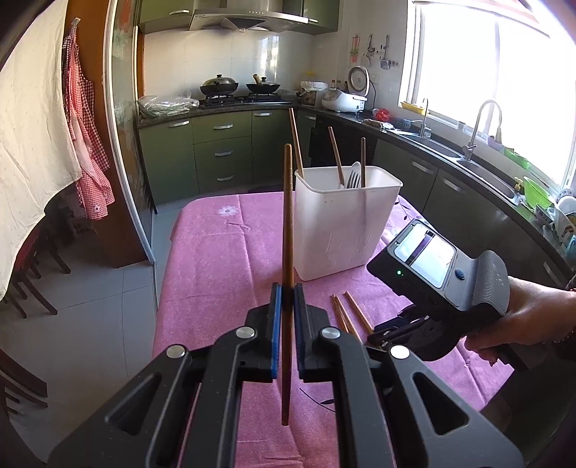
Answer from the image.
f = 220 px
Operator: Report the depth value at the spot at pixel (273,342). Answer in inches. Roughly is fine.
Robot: Roughly 3in
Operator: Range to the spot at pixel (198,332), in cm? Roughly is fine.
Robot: Roughly 25cm
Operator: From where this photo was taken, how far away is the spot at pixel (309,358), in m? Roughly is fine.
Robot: Roughly 0.07m
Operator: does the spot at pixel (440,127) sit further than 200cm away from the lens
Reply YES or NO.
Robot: NO
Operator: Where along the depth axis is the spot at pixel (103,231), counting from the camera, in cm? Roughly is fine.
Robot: Roughly 96cm
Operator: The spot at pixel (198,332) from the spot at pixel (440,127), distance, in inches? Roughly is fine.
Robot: Roughly 67in
